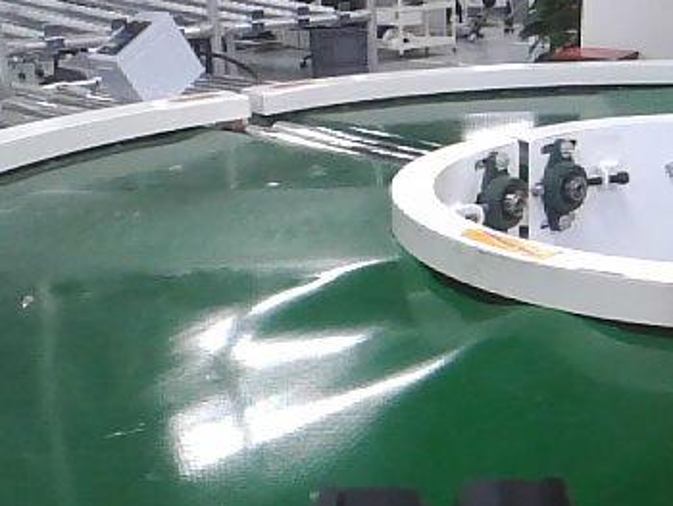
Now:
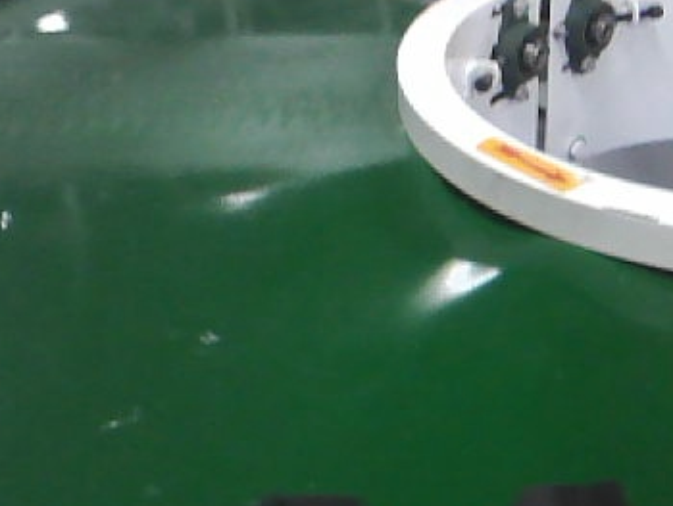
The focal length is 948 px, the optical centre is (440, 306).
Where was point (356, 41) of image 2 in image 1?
[353, 191]
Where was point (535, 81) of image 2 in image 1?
[516, 228]
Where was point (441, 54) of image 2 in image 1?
[429, 183]
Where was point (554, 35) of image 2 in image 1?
[533, 193]
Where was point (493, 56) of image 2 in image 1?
[477, 202]
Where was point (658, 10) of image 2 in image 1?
[625, 176]
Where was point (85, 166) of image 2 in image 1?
[103, 267]
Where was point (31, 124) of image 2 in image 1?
[55, 242]
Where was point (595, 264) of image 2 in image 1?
[572, 324]
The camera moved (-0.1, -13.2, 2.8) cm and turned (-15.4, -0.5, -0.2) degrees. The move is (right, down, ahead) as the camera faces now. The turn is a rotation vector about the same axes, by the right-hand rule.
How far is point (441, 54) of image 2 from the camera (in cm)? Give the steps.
Same point in image 1: (429, 183)
Lens distortion: small
Corrected for the turn = (429, 183) rotated by (15.4, 0.5, 0.2) degrees = (438, -92)
Disparity in y = -92 - 54 = -146 px
Pixels from centre = -92 - 306 = -398 px
Depth = (focal length · move down - pixels from centre · move ahead) / disparity = (948 · (-13.2) - (-398) · 2.8) / (-146) = (-12513.6 - (-1114.4)) / (-146) = -11399.2 / (-146) = 78.1 cm
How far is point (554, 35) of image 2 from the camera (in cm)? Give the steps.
Same point in image 1: (533, 193)
Lens distortion: small
Corrected for the turn = (533, 193) rotated by (15.4, 0.5, 0.2) degrees = (549, -81)
Disparity in y = -81 - 35 = -116 px
Pixels from centre = -81 - 306 = -387 px
Depth = (focal length · move down - pixels from centre · move ahead) / disparity = (948 · (-13.2) - (-387) · 2.8) / (-116) = (-12513.6 - (-1083.6)) / (-116) = -11430 / (-116) = 98.5 cm
